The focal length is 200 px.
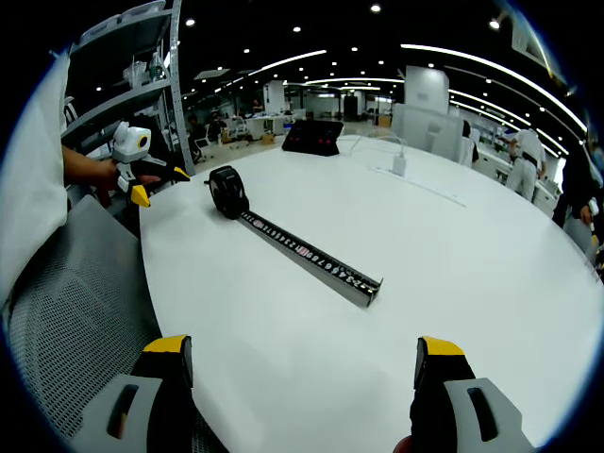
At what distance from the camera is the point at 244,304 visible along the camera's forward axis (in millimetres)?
192

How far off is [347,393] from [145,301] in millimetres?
310

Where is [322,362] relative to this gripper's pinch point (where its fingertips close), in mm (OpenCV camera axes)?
(11, 41, 18)

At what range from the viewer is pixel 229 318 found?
7.02 inches

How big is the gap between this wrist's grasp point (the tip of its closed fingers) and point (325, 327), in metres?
0.050

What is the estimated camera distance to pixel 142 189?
0.238 m

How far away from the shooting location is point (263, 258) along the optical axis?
24.5 cm

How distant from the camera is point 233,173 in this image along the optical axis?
32.1cm

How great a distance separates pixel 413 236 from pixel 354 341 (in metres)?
0.180

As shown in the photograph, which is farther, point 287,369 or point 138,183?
point 138,183

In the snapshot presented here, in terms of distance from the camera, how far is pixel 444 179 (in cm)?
42.7

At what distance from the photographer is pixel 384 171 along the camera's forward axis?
0.455 m

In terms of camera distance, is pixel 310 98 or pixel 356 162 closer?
pixel 356 162

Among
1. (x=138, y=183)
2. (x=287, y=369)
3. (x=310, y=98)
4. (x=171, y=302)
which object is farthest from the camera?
(x=310, y=98)

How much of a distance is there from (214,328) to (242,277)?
0.228 ft

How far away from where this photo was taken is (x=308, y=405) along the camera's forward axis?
115 mm

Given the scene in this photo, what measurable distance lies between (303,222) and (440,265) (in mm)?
204

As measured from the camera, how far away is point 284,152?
0.725m

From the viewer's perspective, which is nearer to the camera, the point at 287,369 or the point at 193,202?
the point at 287,369

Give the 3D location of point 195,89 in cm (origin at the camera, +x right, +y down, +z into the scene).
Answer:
(-295.2, -408.5, 370.2)

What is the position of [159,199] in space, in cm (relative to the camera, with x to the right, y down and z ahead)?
(-45.8, -12.5, 50.3)

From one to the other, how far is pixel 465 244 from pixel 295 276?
0.861ft

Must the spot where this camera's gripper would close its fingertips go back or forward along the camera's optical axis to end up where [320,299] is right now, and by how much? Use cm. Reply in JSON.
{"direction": "forward", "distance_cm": 6.9}

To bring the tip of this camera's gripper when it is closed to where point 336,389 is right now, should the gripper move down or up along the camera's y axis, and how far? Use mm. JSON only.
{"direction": "down", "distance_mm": 57}

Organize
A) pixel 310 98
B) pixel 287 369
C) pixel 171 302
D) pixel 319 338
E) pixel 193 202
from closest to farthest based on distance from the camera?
pixel 287 369
pixel 319 338
pixel 171 302
pixel 193 202
pixel 310 98

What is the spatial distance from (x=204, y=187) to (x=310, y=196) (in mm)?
345

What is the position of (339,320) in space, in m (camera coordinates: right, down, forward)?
(0.033, 0.076, 0.174)
